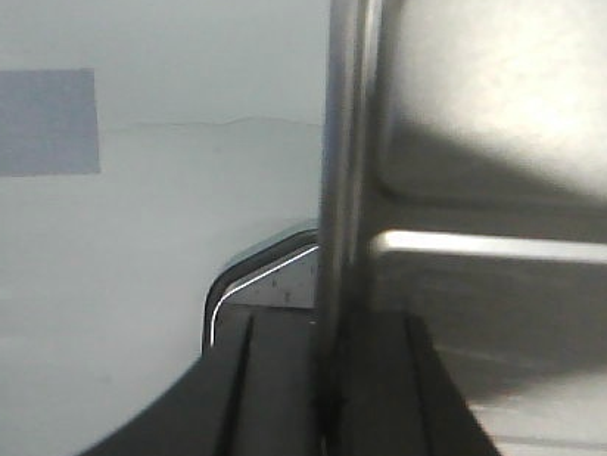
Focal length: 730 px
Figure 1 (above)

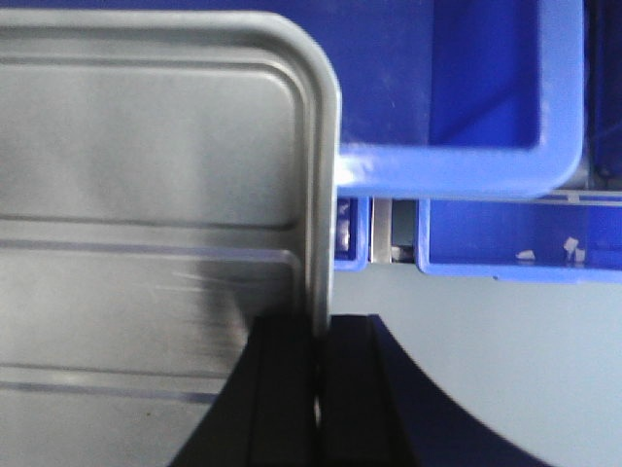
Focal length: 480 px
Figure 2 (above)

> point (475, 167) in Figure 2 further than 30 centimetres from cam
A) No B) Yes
A
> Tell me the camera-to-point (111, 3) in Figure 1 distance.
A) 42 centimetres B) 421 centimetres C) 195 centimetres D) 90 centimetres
D
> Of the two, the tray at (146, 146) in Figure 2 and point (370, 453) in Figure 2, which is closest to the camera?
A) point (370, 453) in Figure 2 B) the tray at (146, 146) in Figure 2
A
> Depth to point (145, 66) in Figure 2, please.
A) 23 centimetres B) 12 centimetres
B
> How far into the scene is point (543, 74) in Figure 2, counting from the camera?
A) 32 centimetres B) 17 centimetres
B
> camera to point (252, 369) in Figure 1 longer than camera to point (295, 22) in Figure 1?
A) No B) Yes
A
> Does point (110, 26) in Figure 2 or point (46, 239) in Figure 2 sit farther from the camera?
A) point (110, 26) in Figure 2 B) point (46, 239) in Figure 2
B
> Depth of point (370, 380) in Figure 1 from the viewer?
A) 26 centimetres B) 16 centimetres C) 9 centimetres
C
